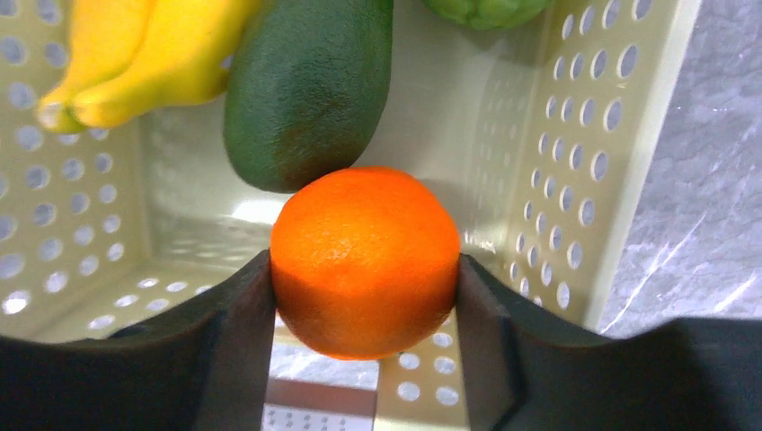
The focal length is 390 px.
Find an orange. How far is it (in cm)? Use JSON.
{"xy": [364, 260], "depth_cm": 11.5}
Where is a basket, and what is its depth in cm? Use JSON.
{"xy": [575, 162], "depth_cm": 13.7}
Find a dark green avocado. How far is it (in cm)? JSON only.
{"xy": [305, 90], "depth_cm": 12.8}
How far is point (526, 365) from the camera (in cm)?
6.8
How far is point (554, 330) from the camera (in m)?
0.072
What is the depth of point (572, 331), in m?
0.073
